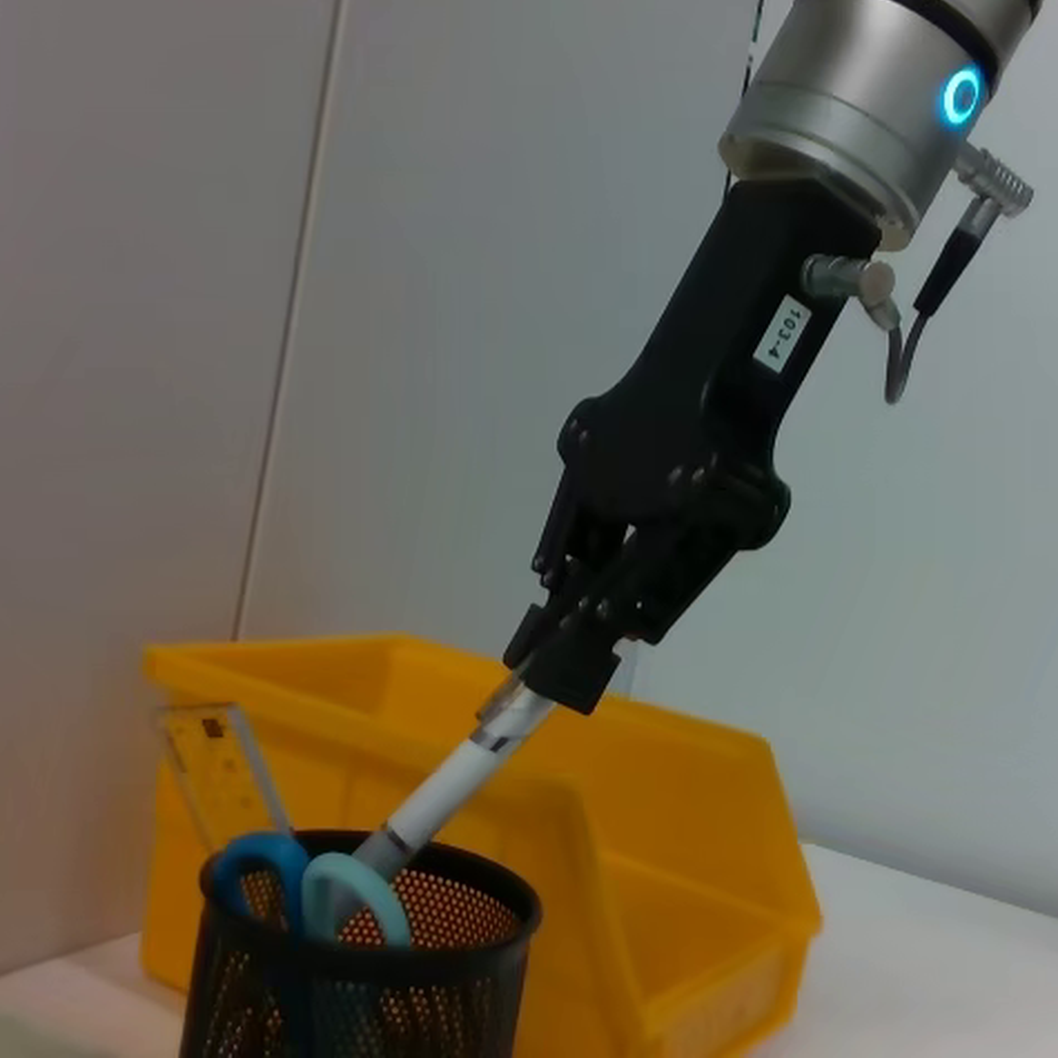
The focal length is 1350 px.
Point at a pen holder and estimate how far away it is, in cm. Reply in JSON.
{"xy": [277, 992], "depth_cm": 30.2}
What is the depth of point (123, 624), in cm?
49.9
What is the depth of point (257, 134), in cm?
51.1
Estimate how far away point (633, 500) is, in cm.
33.4
